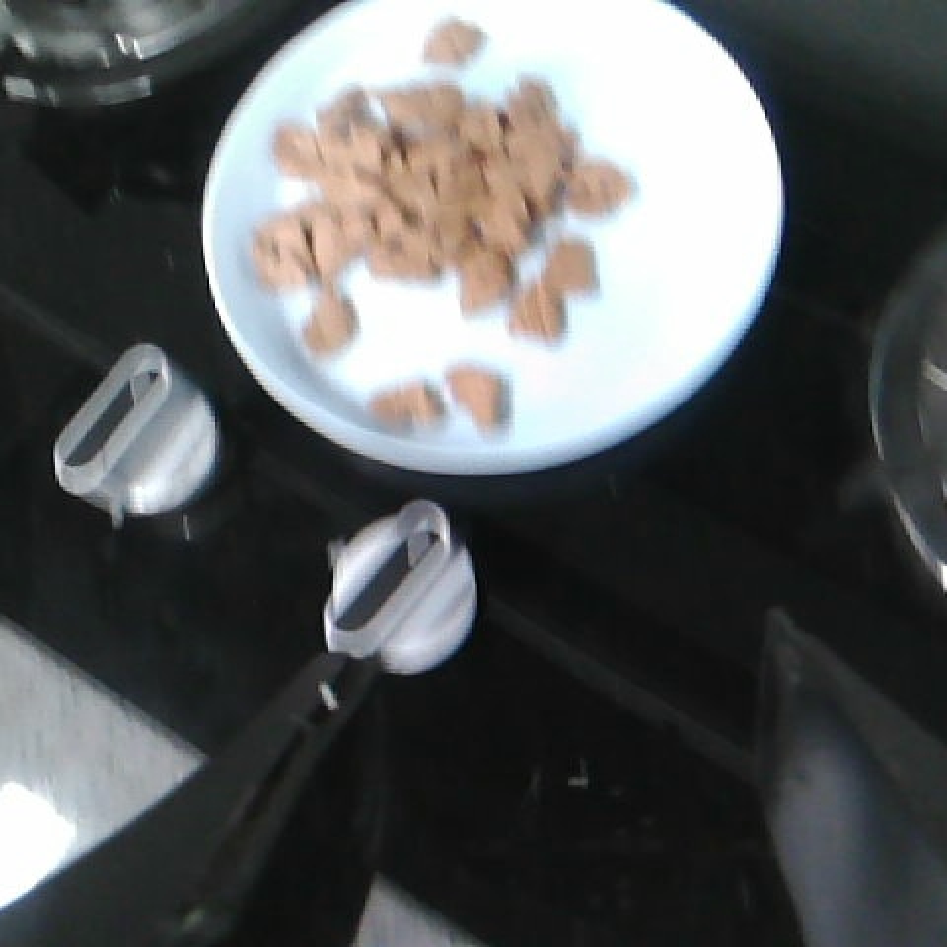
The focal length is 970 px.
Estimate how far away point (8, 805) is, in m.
0.291
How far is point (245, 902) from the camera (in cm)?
7.3
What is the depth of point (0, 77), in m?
0.362
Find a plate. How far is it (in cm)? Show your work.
Pixel: (655, 97)
Edges: (204, 237), (778, 237)
Span in the image = 778 - 204 = 574 px
True span ≈ 18.3 cm
Depth = focal length · true span / span in the image = 970 · 18.3 / 574 = 30.9 cm
